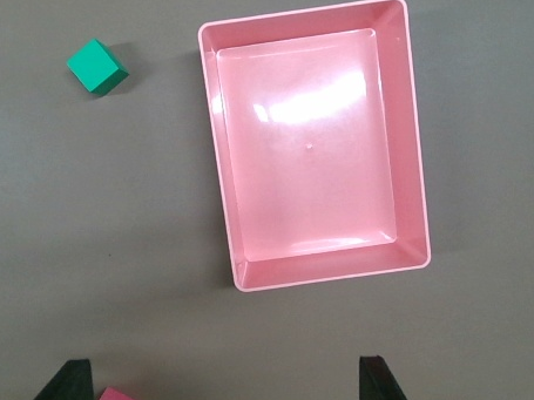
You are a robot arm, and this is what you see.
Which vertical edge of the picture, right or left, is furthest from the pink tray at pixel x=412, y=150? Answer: left
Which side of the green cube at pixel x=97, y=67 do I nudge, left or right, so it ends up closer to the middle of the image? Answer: left
